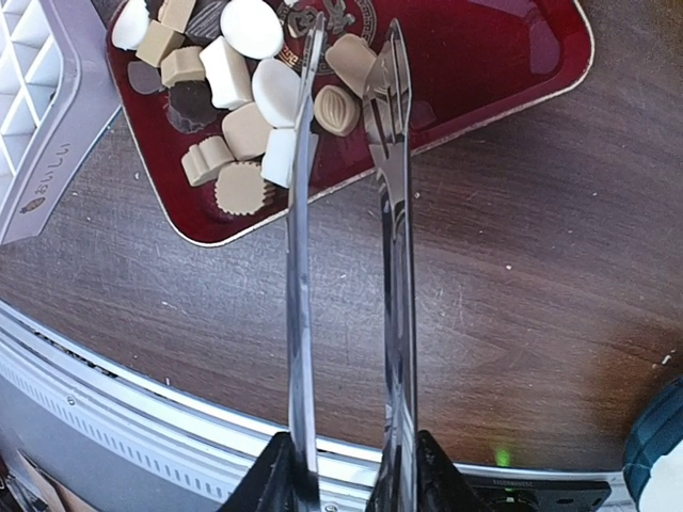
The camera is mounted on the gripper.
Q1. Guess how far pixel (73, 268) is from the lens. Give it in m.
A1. 0.233 meters

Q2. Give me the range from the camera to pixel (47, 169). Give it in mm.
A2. 179 millimeters

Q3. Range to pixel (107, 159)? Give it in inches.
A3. 8.0 inches

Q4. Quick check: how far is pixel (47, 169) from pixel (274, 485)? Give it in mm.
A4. 240 millimeters

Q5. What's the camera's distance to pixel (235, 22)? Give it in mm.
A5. 150 millimeters

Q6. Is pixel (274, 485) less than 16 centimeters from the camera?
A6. yes

